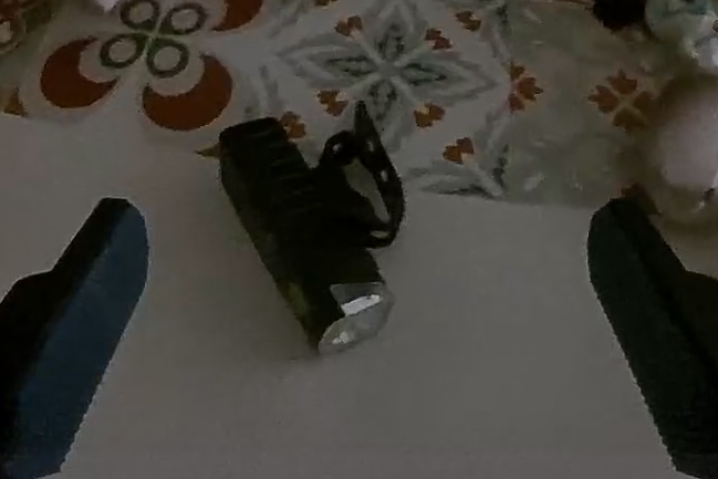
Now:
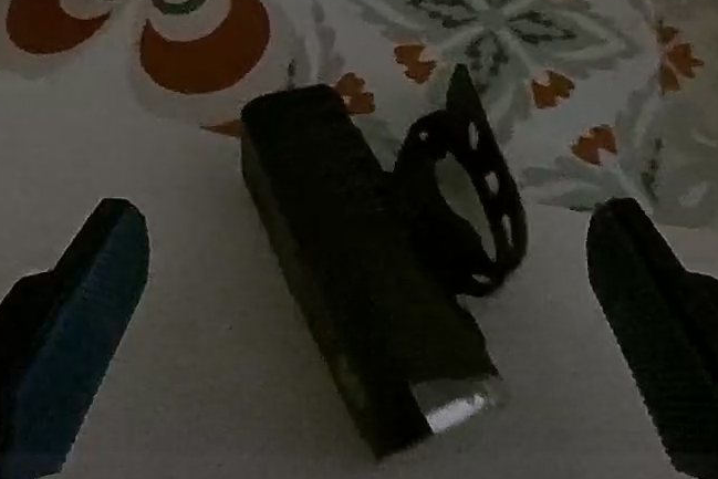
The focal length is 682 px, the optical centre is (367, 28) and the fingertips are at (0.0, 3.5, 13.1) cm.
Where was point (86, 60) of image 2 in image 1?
[104, 111]
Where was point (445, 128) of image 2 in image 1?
[352, 142]
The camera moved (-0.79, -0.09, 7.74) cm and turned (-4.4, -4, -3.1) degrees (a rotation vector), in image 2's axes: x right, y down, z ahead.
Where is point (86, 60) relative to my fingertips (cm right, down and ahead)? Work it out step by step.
Same point in image 1: (104, 111)
Lens distortion: noticeable, but triangulation still works here
Corrected for the turn = (104, 111) rotated by (4.4, 4, 3.1) degrees = (156, 44)
Shift in x = 156 − 86 = 70 px
Pixels from centre = 156 − 367 = -211 px
Depth = (focal length × move right − pixels from centre × move ahead) / shift = (682 × (-0.79) − (-211) × 7.74) / 70 = (-538.78 − (-1633.14)) / 70 = 1094.36 / 70 = 15.6 cm
Right of the camera ≈ -6.8 cm
Down from the camera ≈ 0.8 cm
Offset = (right, down, depth) − fingertips = (-6.8, 0.8, 15.6) − (0.0, 3.5, 13.1) = (-6.8, -2.7, 2.5) cm
Between the fingers? no
